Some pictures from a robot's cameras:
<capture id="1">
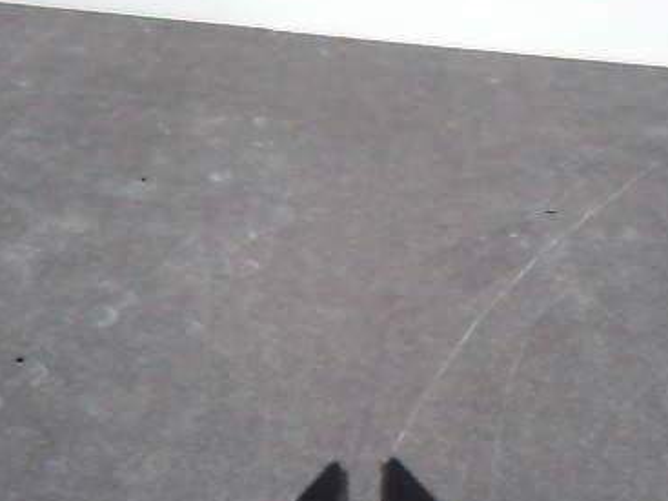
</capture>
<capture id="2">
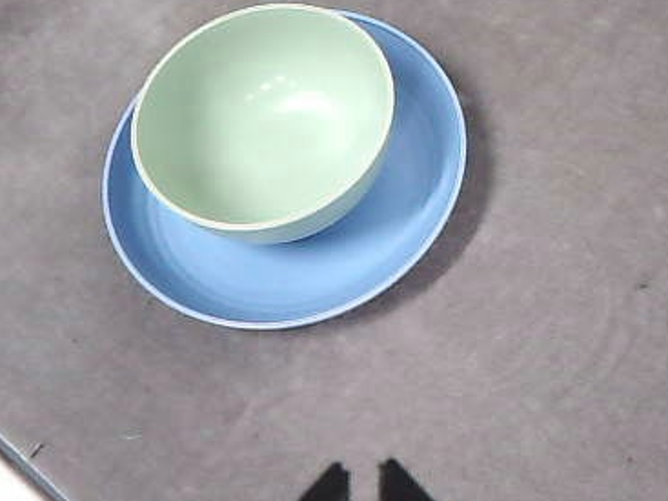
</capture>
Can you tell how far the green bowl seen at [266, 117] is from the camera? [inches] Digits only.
19
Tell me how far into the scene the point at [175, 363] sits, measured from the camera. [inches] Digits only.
17
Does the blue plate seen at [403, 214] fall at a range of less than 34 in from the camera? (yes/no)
yes
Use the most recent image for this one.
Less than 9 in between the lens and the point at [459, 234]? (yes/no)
no
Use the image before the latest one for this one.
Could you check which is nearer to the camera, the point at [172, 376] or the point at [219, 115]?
point at [172, 376]
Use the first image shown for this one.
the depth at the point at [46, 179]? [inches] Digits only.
17
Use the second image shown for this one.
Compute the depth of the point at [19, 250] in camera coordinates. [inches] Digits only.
19
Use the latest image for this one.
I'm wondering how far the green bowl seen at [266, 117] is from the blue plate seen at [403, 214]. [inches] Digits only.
4
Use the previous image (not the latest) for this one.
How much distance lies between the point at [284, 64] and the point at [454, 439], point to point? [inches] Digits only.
16
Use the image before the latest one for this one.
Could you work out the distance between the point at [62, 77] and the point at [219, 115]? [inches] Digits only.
5
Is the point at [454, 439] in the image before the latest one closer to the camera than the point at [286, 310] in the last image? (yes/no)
yes
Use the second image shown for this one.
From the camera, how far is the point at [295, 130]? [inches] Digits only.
18
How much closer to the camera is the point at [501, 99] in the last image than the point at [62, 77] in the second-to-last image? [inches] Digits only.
4
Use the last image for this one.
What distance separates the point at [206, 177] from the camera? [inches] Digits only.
18
